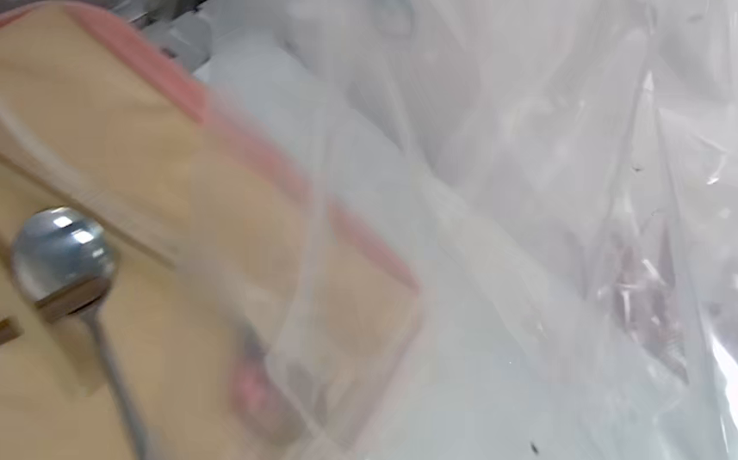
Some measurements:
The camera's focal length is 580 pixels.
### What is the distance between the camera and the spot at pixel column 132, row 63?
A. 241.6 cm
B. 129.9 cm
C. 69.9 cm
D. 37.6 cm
D

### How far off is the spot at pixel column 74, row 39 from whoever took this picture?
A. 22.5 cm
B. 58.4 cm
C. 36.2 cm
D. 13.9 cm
C

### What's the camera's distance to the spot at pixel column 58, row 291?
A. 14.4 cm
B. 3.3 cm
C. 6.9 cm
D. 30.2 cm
D

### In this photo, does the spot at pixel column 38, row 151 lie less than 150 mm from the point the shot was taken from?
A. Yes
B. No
B

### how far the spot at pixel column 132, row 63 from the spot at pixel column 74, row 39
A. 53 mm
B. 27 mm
B

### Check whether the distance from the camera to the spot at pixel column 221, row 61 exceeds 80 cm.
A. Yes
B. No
B

